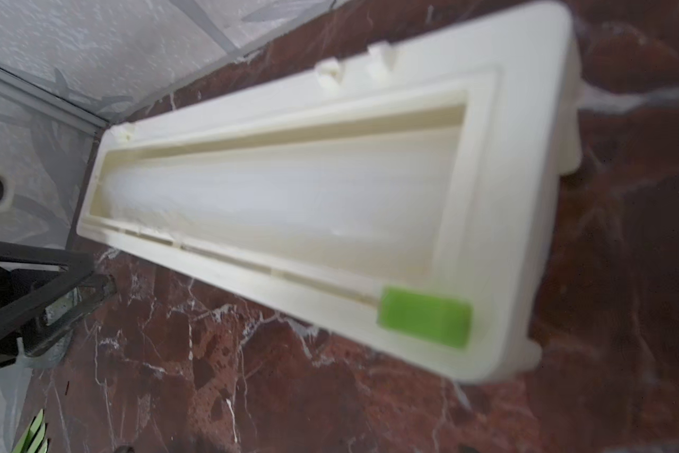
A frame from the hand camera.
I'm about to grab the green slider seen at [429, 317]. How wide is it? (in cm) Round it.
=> 1 cm
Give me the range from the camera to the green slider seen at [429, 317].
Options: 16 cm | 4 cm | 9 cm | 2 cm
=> 9 cm
